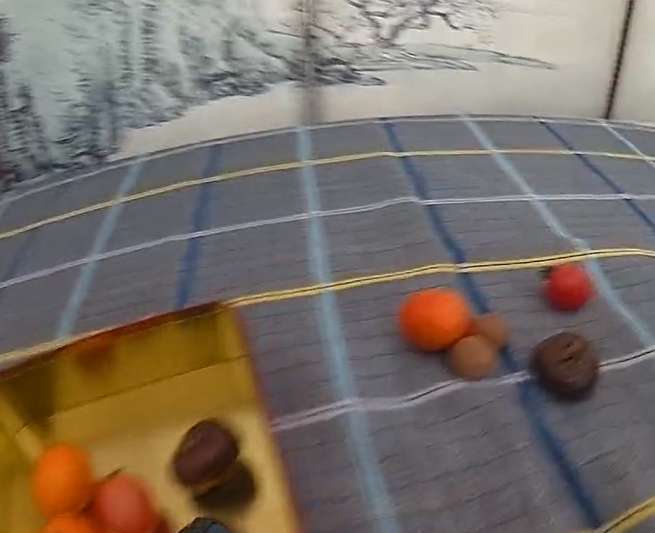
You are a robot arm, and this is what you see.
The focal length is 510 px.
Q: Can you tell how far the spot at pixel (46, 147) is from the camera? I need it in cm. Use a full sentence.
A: The z-distance from the camera to the spot at pixel (46, 147) is 68.4 centimeters.
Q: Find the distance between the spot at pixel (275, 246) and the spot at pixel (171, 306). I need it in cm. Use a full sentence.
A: As the crow flies, the spot at pixel (275, 246) to the spot at pixel (171, 306) is 9.7 centimeters.
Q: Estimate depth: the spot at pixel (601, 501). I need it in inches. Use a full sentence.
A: The distance from the camera to the spot at pixel (601, 501) is 8.2 inches.
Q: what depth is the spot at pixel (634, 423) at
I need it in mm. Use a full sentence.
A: The spot at pixel (634, 423) has a depth from the camera of 244 millimeters.
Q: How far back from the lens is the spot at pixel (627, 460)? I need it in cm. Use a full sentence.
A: From where the picture was taken, the spot at pixel (627, 460) is about 22.4 centimeters away.
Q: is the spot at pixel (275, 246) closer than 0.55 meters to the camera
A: Yep
